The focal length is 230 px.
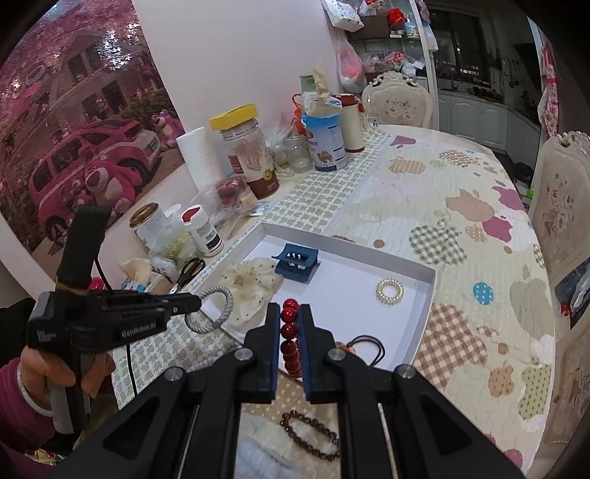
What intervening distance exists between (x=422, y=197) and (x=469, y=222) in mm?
126

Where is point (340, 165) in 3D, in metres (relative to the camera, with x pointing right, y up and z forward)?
(0.162, 0.248, 0.602)

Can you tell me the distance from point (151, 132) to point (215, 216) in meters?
0.28

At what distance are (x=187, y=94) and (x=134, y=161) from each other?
0.784 feet

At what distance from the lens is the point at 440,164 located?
19.78 inches

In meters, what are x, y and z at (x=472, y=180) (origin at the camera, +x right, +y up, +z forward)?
(0.495, 0.188, 0.418)

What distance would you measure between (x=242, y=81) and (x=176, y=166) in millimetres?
375

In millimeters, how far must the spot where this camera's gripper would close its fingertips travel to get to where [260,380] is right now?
60

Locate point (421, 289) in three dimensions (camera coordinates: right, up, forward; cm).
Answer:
(20.1, -5.5, 28.4)

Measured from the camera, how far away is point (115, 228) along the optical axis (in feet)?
1.36

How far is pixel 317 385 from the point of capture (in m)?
0.07

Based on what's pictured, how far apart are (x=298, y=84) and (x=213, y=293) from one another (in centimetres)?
98.7

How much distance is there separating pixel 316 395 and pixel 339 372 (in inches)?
0.46

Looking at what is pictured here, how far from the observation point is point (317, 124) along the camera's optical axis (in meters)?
0.52

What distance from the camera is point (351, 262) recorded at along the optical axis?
0.36 metres

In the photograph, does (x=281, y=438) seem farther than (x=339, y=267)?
No

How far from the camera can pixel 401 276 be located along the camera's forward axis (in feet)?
1.02

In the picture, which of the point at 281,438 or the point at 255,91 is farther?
the point at 255,91

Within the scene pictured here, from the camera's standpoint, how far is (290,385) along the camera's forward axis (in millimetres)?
249

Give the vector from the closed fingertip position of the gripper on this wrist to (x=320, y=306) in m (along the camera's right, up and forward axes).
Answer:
(0.051, -0.042, 0.188)

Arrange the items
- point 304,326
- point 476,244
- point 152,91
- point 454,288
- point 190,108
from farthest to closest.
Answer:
point 190,108 > point 152,91 > point 476,244 > point 454,288 > point 304,326

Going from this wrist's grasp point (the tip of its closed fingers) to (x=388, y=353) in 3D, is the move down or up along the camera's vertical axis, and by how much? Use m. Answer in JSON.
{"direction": "down", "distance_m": 0.090}

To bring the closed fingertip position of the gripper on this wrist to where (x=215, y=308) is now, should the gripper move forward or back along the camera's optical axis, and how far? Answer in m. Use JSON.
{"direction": "forward", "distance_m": 0.101}

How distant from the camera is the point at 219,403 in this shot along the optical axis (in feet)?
0.18

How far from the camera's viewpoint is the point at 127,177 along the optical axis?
41.0 centimetres

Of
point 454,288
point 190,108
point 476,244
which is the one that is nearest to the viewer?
point 454,288

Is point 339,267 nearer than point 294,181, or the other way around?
point 339,267
